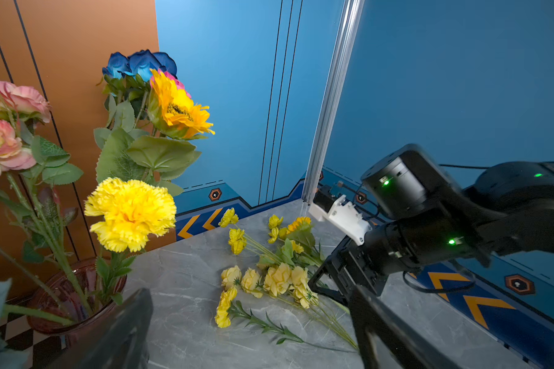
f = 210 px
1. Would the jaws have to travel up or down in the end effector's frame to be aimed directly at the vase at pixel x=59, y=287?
down
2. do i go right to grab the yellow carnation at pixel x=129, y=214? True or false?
false
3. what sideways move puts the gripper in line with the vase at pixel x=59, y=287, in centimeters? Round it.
left: 25 centimeters
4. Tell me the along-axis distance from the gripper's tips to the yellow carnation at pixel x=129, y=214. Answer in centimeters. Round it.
approx. 8 centimeters
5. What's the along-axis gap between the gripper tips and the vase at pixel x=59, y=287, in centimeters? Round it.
approx. 12 centimeters
